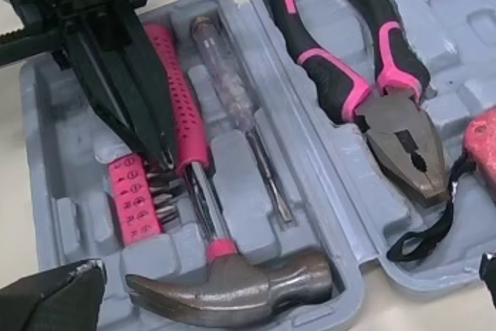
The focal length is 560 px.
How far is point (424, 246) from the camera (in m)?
0.21
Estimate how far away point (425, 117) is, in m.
0.23
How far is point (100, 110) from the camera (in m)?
0.23
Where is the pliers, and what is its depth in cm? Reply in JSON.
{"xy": [400, 131], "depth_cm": 22.8}
